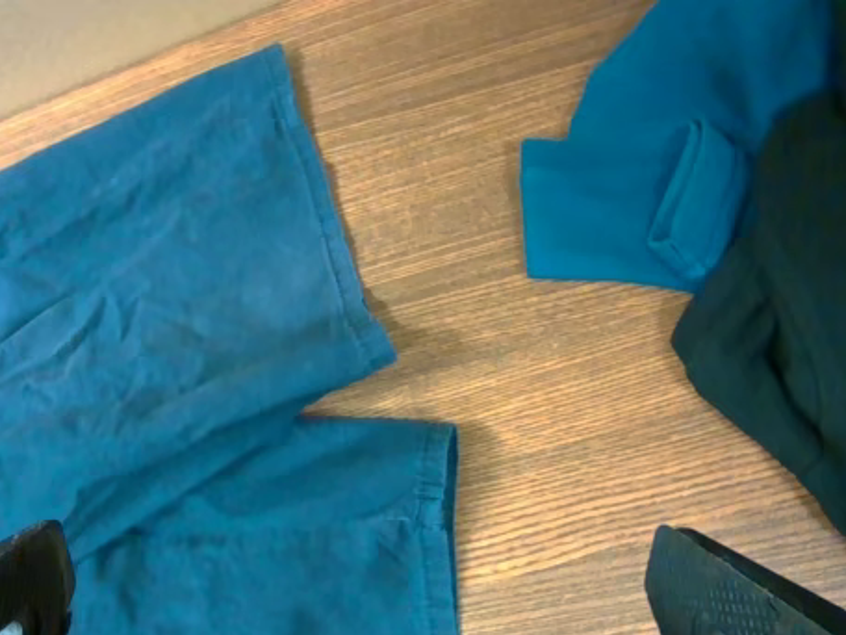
Question: Is the target, the blue fabric at [635, 184], left or right of where the fingers are? Tell me briefly.
Answer: Right for the blue fabric at [635, 184].

Question: the depth at the blue fabric at [635, 184]? Tell me briefly.
Answer: Looks like 304 mm.

Question: What up/down adjustment of the end effector, in its own frame, centers it on the blue fabric at [635, 184]? Tell me briefly.
Answer: 13 mm up relative to the gripper axis.

